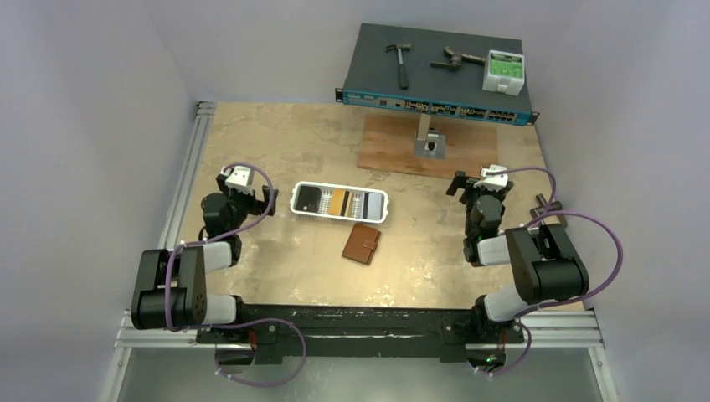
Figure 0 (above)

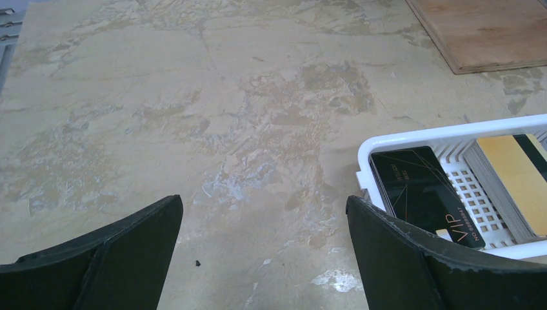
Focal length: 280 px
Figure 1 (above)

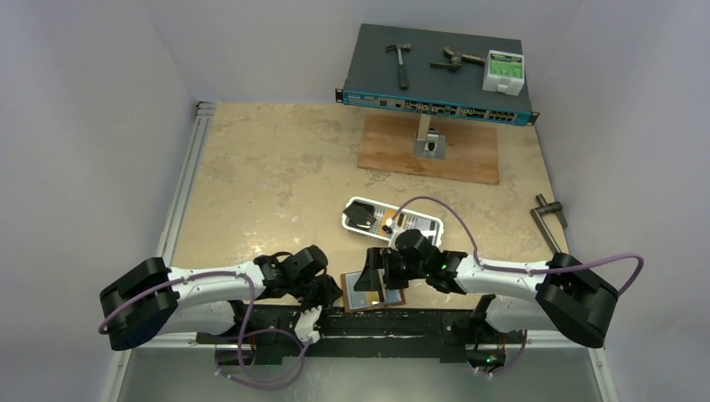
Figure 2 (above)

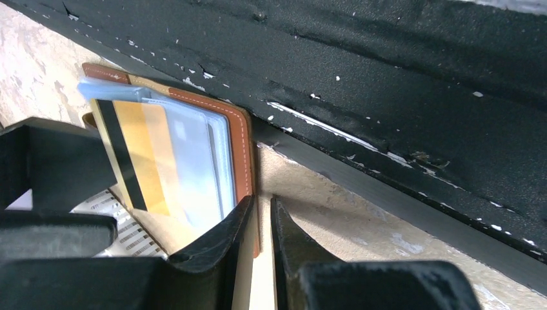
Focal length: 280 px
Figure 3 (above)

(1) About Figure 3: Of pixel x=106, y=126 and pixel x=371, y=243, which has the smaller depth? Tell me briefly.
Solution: pixel x=371, y=243
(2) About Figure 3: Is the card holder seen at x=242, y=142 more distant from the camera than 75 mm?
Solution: yep
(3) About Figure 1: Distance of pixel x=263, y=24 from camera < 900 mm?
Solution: yep
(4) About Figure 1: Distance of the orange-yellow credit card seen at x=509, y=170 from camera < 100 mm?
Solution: nope
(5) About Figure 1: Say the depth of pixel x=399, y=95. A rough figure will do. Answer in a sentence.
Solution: The depth is 306 mm.
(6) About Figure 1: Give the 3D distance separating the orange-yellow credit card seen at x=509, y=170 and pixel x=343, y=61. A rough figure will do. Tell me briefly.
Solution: approx 200 mm
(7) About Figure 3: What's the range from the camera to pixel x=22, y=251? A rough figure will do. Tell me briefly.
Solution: 108 mm.
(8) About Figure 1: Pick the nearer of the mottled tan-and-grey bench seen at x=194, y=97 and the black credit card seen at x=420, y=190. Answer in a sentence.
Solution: The black credit card sits closer.
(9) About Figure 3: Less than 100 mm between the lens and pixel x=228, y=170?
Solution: nope
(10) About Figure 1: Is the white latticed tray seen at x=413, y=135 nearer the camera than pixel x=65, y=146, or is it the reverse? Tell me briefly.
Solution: the white latticed tray seen at x=413, y=135
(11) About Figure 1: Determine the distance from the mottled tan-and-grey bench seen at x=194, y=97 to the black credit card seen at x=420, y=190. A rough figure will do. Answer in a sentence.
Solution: That's roughly 236 mm.
